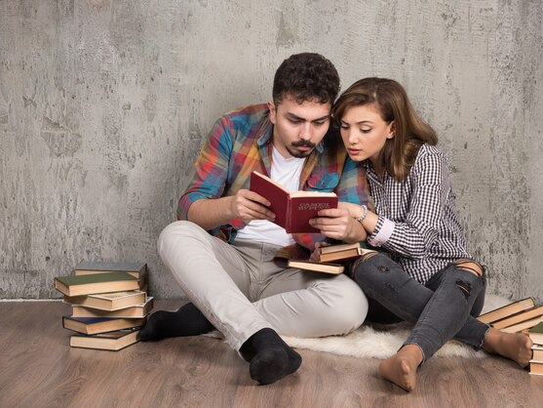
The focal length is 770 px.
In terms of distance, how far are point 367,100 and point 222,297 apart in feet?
3.00

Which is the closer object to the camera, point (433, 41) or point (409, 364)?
point (409, 364)

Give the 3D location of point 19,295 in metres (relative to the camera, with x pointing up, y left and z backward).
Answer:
(-0.41, 1.12, -3.43)

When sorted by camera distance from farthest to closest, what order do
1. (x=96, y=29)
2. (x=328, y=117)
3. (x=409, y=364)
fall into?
(x=96, y=29) > (x=328, y=117) > (x=409, y=364)

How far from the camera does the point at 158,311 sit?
112 inches

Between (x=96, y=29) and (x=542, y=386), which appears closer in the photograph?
(x=542, y=386)

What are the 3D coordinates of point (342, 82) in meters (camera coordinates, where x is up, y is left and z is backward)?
(0.53, -0.31, -3.34)

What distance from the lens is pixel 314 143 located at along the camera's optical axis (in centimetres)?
277

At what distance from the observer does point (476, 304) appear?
283 cm

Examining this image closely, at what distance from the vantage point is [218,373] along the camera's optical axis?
2.48 meters

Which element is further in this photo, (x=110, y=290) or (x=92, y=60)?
(x=92, y=60)

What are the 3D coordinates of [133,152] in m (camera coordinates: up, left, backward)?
(0.22, 0.61, -3.39)

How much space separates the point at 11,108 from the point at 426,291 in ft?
6.37

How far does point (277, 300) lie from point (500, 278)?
1217 mm

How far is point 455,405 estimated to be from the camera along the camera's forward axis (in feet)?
7.37

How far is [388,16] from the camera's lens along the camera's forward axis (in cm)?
330

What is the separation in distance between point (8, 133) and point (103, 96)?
1.47 ft

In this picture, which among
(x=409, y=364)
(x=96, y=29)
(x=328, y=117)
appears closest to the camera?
(x=409, y=364)

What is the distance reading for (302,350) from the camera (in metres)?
2.70

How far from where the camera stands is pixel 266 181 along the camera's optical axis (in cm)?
245

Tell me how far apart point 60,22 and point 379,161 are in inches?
58.7

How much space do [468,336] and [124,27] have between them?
6.23 feet

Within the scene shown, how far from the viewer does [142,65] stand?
333 cm
